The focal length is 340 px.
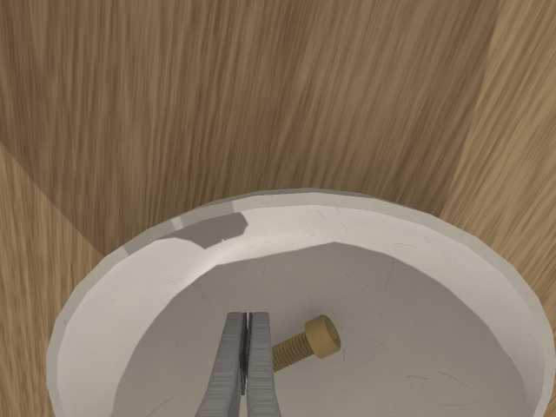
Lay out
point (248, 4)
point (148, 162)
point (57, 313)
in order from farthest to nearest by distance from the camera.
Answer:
1. point (57, 313)
2. point (148, 162)
3. point (248, 4)

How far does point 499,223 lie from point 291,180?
83mm

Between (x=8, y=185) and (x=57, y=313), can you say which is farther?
(x=57, y=313)

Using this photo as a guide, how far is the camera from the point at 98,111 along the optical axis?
0.114 metres

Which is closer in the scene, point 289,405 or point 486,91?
point 486,91

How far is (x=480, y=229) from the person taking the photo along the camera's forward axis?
0.433 feet

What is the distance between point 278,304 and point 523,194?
10.4cm

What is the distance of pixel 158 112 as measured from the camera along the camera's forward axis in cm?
11.4

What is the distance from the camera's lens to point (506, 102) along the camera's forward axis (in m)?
0.112

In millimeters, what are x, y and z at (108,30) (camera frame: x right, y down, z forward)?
(-52, -55, 103)

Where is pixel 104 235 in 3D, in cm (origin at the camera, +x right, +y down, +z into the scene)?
(-6.9, 1.1, 13.4)

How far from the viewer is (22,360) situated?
0.536 ft

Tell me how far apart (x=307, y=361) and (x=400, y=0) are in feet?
0.482

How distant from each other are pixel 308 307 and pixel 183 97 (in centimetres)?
9.6

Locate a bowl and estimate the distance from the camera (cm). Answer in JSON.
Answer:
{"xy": [300, 270], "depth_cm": 13.6}

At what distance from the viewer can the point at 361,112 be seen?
0.113m

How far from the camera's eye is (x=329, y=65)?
0.107m

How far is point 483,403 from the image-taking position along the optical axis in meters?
0.121

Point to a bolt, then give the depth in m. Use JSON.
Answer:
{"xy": [307, 343], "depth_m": 0.138}
